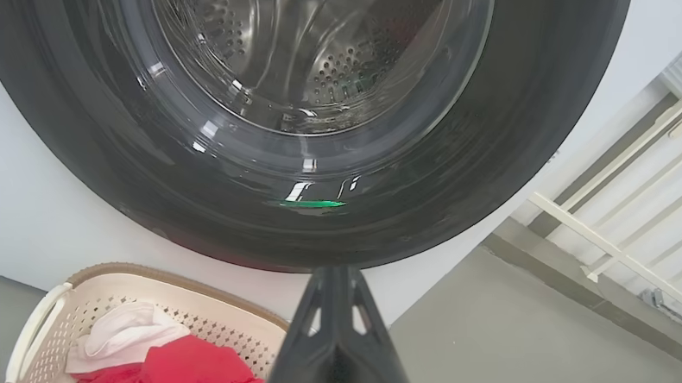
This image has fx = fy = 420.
Query: How far from the camera would you say pixel (678, 329) is? Round it.
Result: ~199 centimetres
Query: In terms of distance to the camera, which is greater: pixel (211, 332) or pixel (363, 4)?
Result: pixel (211, 332)
Query: Determine the distance from pixel (207, 76) to pixel (211, 332). Round it.
Result: ~32 centimetres
Query: Identify whichever of pixel (53, 128) and pixel (207, 76) lies farther from the camera.
Result: pixel (207, 76)
Query: Estimate how far pixel (152, 316) lies from pixel (53, 128) in the physical scene. Round it.
Result: ~24 centimetres
